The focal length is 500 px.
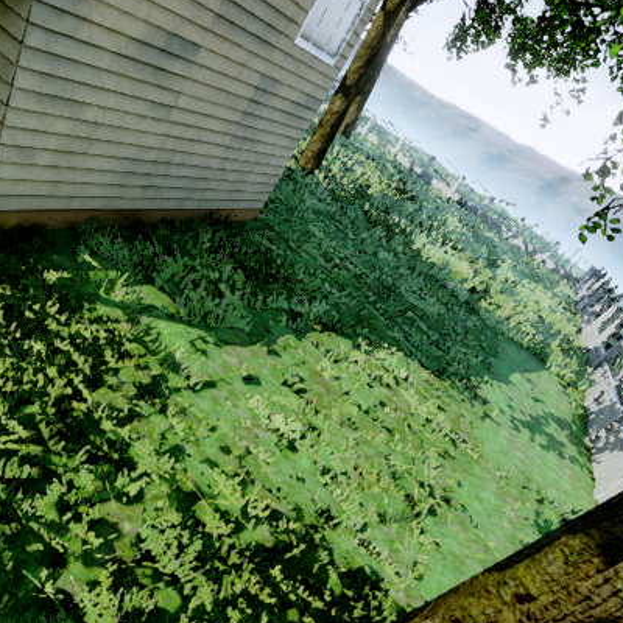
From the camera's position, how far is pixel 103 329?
6.61m

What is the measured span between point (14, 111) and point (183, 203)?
4527 mm

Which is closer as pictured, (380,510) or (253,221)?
(380,510)

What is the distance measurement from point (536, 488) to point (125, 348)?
8.61 m

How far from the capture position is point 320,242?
1569cm

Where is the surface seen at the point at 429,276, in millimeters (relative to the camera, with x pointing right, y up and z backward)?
(4233, 1213, -19597)

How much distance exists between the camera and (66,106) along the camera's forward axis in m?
6.71

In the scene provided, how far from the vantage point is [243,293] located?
393 inches

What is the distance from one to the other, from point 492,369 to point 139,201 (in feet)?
35.4

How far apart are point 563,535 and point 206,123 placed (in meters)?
8.62

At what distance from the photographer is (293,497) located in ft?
20.3

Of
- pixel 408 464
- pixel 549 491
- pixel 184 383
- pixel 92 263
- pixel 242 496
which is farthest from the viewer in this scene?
pixel 549 491

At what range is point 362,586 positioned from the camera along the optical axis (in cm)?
570

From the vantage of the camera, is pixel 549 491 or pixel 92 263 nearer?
pixel 92 263

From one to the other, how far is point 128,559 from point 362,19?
11.7 metres

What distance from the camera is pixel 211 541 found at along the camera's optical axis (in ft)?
15.9

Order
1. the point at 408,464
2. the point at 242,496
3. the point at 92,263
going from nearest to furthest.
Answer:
1. the point at 242,496
2. the point at 92,263
3. the point at 408,464

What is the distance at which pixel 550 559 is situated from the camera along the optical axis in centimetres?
344

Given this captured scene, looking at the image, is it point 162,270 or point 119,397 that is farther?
point 162,270

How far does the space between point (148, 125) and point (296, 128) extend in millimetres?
4983

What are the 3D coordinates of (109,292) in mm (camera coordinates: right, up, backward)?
(-3084, 287, -7269)

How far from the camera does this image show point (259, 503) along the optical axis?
559 cm

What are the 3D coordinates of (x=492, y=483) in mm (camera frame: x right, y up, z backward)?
(3320, -3257, -9620)
